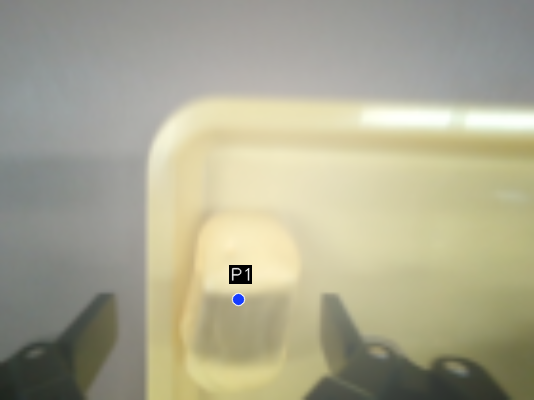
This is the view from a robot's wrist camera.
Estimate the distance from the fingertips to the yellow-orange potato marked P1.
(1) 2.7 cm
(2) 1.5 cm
1

